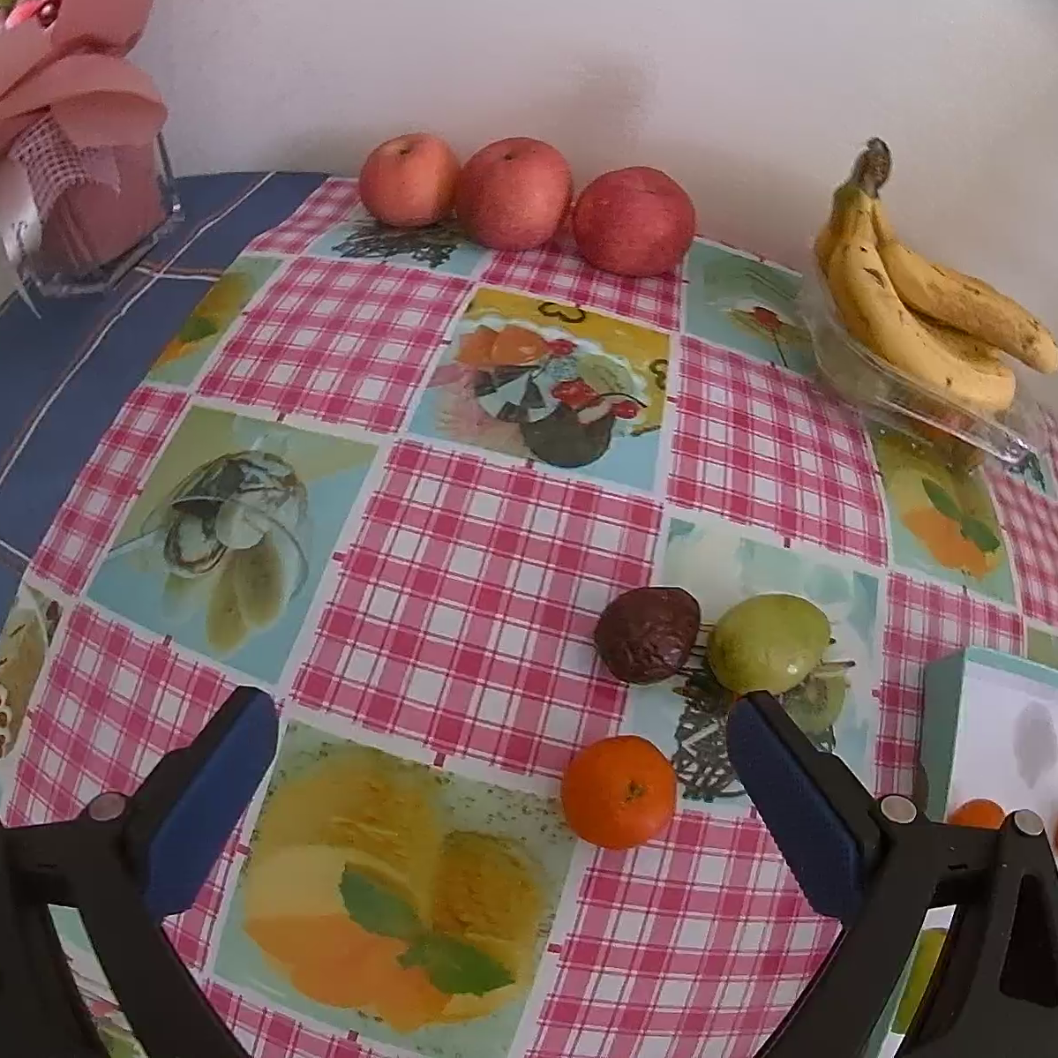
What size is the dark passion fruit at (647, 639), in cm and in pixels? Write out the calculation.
True span ≈ 3.2 cm
Opposite edges: (647, 586), (647, 684)
Span in the image = 684 − 586 = 98 px
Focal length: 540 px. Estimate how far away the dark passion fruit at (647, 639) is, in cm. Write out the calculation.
Distance from the camera = focal length × true span / span in the image = 540 × 3.2 / 98 = 17.6 cm
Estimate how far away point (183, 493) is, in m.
0.21
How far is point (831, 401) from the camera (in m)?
0.26
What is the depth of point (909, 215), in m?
0.24
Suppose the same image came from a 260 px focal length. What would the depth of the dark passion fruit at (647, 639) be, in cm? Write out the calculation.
Distance from the camera = focal length × true span / span in the image = 260 × 3.2 / 98 = 8.5 cm
